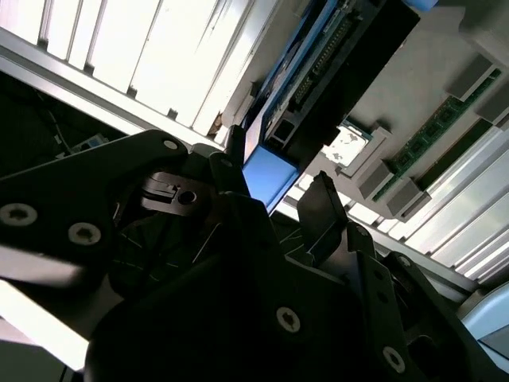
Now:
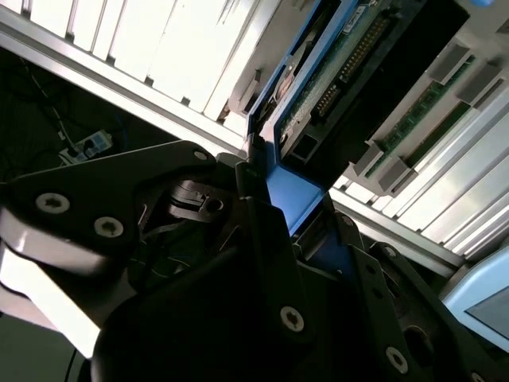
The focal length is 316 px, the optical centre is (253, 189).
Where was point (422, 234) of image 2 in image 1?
[432, 257]
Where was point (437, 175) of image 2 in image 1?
[450, 195]
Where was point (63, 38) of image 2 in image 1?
[35, 45]
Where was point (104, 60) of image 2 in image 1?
[82, 70]
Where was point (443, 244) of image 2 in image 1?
[454, 268]
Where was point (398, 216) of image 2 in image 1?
[405, 239]
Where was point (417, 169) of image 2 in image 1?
[429, 190]
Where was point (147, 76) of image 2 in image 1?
[130, 87]
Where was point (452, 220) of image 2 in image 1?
[466, 244]
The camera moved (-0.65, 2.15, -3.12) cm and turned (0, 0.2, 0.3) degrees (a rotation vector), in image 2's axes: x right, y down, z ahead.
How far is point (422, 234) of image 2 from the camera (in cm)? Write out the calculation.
Match in image 1: (432, 257)
Lens distortion: small
With the camera's turn undone = (432, 257) rotated by (0, -0.2, -0.3) degrees = (431, 256)
Shift in y = 256 − 234 = 22 px
Pixels from centre = 256 − 189 = 67 px
Depth = (focal length × move down − pixels from centre × move ahead) ÷ shift = (316 × 2.15 − 67 × (-3.12)) ÷ 22 = (679.4 − (-209.04)) ÷ 22 = 888.44 ÷ 22 = 40.4 cm
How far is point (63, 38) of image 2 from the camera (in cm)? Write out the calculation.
Match in image 1: (35, 45)
Lens distortion: small
With the camera's turn undone = (35, 45) rotated by (0, -0.2, -0.3) degrees = (33, 46)
Shift in x = 33 − 63 = -30 px
Pixels from centre = 33 − 253 = -220 px
Depth = (focal length × move right − pixels from centre × move ahead) ÷ shift = (316 × (-0.65) − (-220) × (-3.12)) ÷ (-30) = (-205.4 − 686.4) ÷ (-30) = -891.8 ÷ (-30) = 29.7 cm
